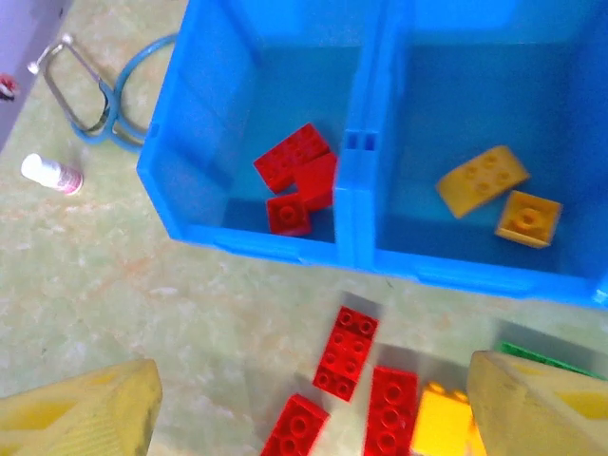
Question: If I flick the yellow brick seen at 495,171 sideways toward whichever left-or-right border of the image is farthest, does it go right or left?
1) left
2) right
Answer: 1

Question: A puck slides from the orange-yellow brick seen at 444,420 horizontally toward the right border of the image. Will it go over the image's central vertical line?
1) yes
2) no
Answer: 2

